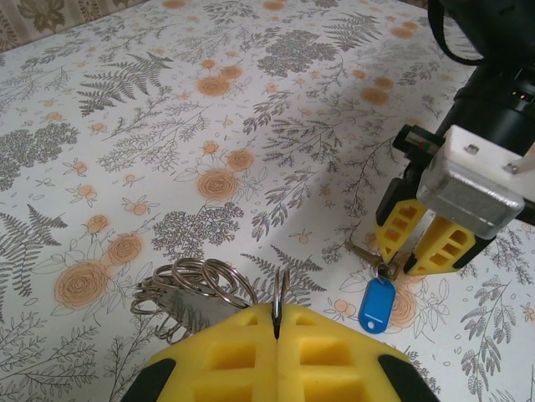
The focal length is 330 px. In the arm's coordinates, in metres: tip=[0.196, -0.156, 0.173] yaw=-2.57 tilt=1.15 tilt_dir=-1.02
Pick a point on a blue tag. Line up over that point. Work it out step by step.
Blue tag: at (378, 303)
Going straight down, the gripper lands: below the picture
Error right in the picture ≈ 0.092 m
Error up in the picture ≈ 0.071 m
Picture right, in the arm's axes = (cos(yaw), sin(yaw)) = (cos(-2.57), sin(-2.57)) = (-0.841, -0.541)
Picture up, in the arm's axes = (-sin(yaw), cos(yaw)) = (0.541, -0.841)
Move = error right × picture right + error up × picture up = 0.092 × (-0.841, -0.541) + 0.071 × (0.541, -0.841) = (-0.039, -0.109) m
Goal = tip + move = (0.196, -0.156) + (-0.039, -0.109) = (0.157, -0.265) m
Length of the move = √((-0.039)² + (-0.109)²) = 0.116 m
Lined up already (within 0.02 m)? 0.116 ≥ 0.02, so no
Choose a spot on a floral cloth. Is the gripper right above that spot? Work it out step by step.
Floral cloth: at (223, 130)
Going straight down, the gripper lands: below the picture
Error right in the picture ≈ -0.050 m
Error up in the picture ≈ 0.276 m
Picture right, in the arm's axes = (cos(yaw), sin(yaw)) = (cos(-2.57), sin(-2.57)) = (-0.841, -0.541)
Picture up, in the arm's axes = (-sin(yaw), cos(yaw)) = (0.541, -0.841)
Move = error right × picture right + error up × picture up = -0.050 × (-0.841, -0.541) + 0.276 × (0.541, -0.841) = (0.191, -0.205) m
Goal = tip + move = (0.196, -0.156) + (0.191, -0.205) = (0.387, -0.361) m
Length of the move = √(0.191² + (-0.205)²) = 0.280 m
Lined up (within 0.02 m)? 0.280 ≥ 0.02, so no
